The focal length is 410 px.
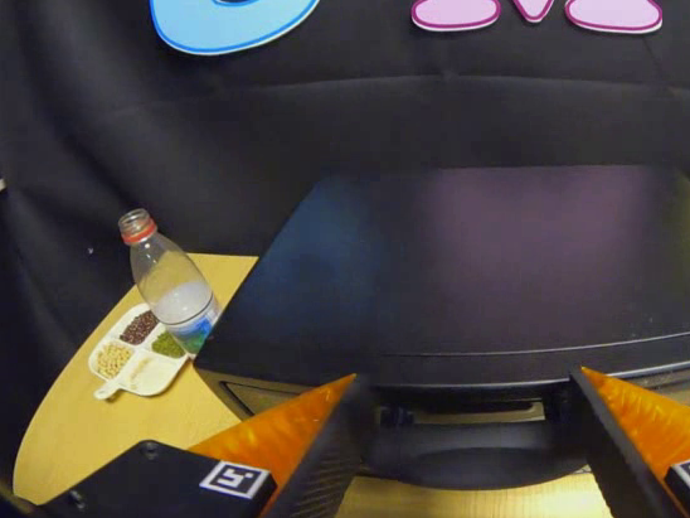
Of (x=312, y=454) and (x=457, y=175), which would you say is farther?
(x=457, y=175)

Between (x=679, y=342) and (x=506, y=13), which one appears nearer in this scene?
(x=679, y=342)

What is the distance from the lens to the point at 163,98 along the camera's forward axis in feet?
1.822

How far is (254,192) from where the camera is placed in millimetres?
633

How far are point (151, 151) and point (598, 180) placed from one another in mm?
658

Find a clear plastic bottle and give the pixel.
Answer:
(171, 280)

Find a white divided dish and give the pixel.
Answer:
[139,354]

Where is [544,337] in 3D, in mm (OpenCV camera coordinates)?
(84, 42, 159)

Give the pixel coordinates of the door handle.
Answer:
[465, 454]

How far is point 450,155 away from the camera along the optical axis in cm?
53.5

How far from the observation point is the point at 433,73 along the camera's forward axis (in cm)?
46.6

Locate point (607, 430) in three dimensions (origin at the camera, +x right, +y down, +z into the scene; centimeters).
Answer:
(6.8, 6.1, 8.9)

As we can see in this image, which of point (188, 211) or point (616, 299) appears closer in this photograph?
point (616, 299)

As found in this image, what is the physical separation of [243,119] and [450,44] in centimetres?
31.8

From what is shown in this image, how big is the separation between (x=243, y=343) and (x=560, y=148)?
1.685 feet

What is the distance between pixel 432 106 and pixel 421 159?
0.089 metres

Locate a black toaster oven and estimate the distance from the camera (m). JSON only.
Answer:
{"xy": [513, 266], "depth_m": 0.206}

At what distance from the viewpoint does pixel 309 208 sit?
0.306 m

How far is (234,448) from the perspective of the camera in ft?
0.340

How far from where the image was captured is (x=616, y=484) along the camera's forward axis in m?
0.074

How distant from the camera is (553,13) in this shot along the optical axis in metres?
0.374
